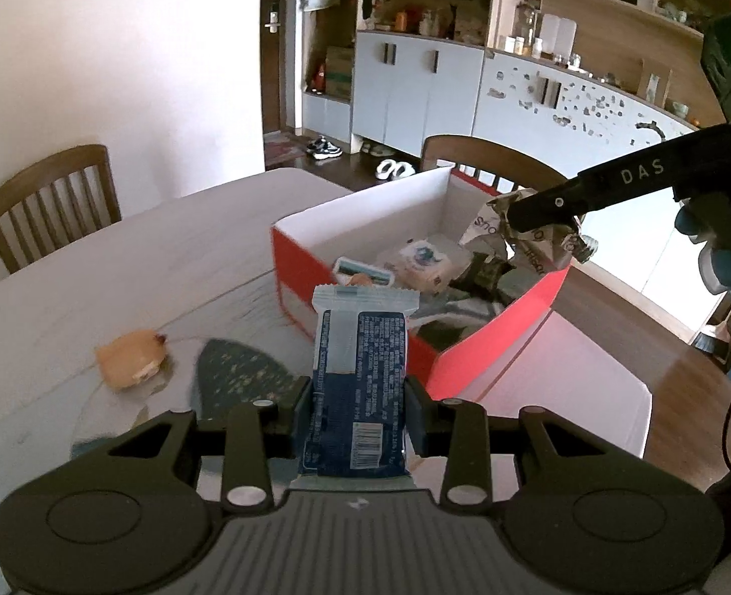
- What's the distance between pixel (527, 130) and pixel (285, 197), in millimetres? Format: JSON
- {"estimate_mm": 1616}
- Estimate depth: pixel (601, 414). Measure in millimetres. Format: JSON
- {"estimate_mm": 332}
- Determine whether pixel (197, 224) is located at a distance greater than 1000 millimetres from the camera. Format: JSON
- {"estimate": false}
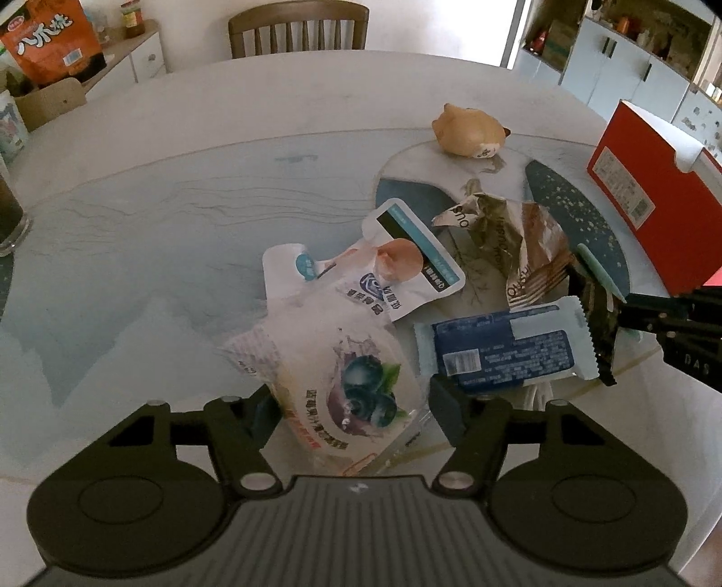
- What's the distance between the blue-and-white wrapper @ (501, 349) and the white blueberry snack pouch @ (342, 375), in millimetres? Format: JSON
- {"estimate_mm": 93}
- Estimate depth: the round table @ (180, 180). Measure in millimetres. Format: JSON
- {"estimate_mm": 256}
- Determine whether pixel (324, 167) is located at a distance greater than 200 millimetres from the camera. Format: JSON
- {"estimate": true}
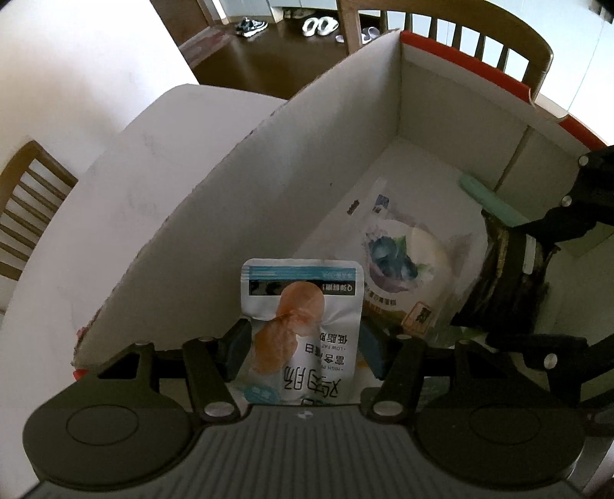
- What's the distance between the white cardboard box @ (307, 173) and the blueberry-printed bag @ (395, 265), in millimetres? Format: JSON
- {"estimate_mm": 75}
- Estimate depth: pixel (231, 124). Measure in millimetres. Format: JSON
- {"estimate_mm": 289}
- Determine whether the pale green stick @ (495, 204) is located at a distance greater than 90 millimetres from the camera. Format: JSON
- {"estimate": true}
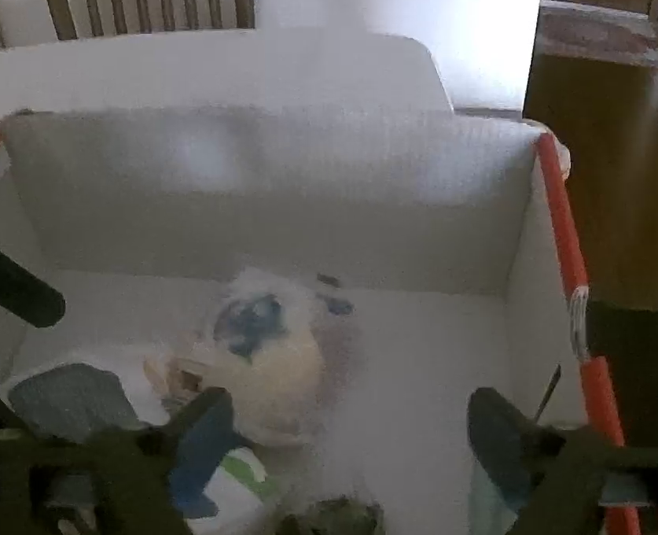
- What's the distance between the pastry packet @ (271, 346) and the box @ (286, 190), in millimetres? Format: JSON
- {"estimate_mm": 79}
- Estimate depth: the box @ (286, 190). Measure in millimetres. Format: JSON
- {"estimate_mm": 278}
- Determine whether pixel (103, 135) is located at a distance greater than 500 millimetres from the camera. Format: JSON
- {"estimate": false}
